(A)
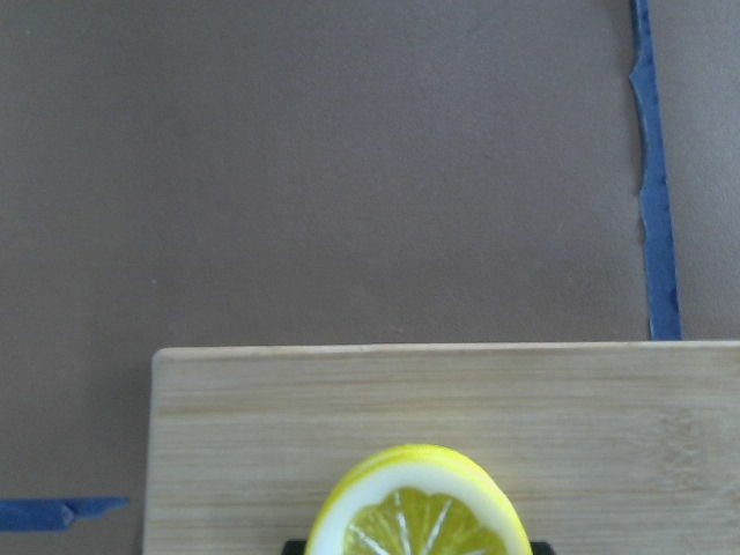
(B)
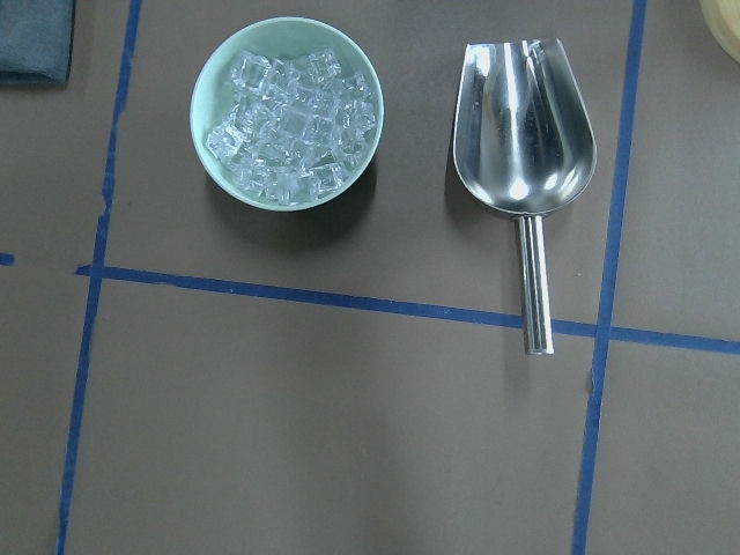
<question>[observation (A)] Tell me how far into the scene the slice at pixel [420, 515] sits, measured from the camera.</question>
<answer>About 12.4 cm</answer>
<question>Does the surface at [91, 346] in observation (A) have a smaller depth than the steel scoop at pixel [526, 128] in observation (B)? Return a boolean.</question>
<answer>True</answer>
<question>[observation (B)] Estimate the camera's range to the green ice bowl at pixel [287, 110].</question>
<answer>About 39.0 cm</answer>
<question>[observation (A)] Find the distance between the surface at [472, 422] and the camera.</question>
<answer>About 16.0 cm</answer>
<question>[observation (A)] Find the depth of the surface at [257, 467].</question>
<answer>About 15.9 cm</answer>
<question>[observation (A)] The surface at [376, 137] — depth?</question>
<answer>About 19.0 cm</answer>
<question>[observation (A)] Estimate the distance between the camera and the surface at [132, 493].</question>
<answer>About 17.5 cm</answer>
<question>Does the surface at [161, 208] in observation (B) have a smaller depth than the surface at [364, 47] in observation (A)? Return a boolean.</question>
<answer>False</answer>
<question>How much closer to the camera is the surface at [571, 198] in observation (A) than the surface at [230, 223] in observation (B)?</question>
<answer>24.2 cm</answer>
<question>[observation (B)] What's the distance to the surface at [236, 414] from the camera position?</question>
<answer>About 42.1 cm</answer>
